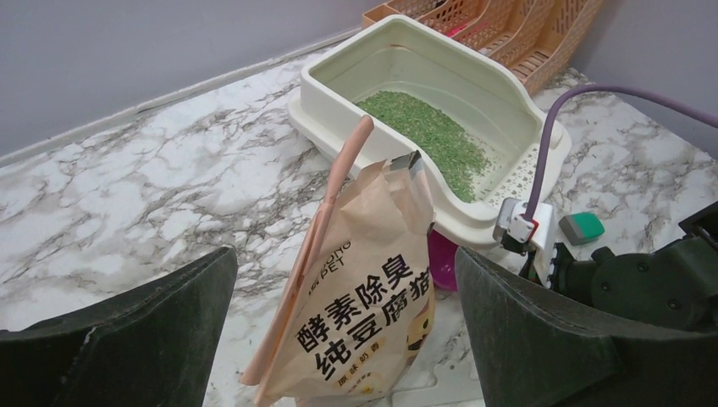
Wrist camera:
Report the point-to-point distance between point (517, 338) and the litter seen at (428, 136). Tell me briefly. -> Just about 57.8 centimetres.
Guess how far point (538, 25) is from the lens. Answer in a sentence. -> Its depth is about 75.8 centimetres.
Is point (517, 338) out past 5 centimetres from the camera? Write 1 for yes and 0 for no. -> 1
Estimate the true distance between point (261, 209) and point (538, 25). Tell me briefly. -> Approximately 67.6 centimetres.
